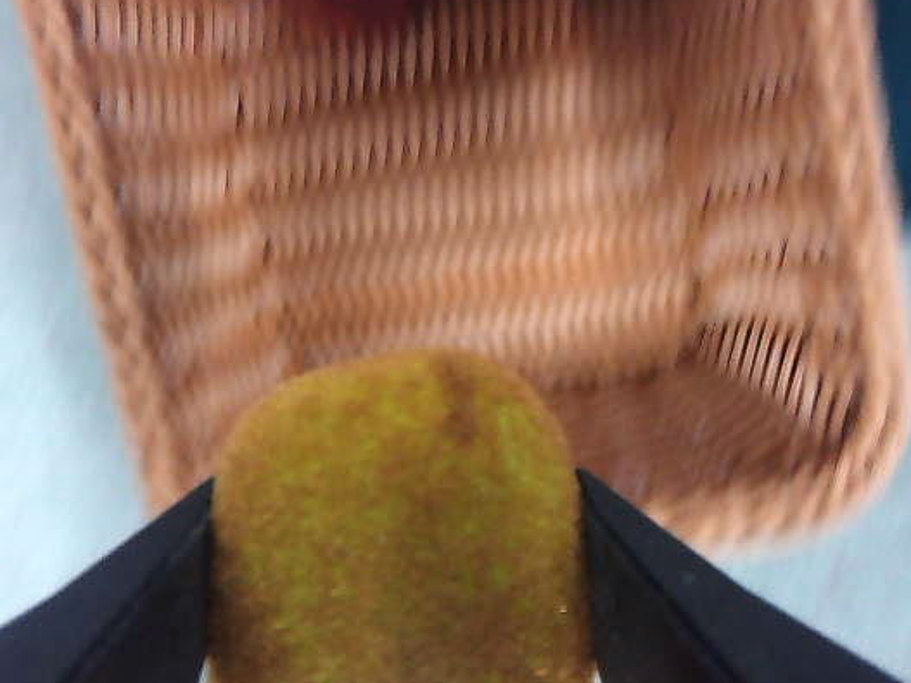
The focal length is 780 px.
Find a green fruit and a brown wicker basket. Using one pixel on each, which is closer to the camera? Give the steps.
Green fruit: pixel (400, 580), depth ≈ 9.6 cm
Brown wicker basket: pixel (604, 173), depth ≈ 24.2 cm
Compare the depths: 9.6 < 24.2
Answer: green fruit
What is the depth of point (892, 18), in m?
0.232
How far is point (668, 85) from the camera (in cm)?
23.1
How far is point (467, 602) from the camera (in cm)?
9.6
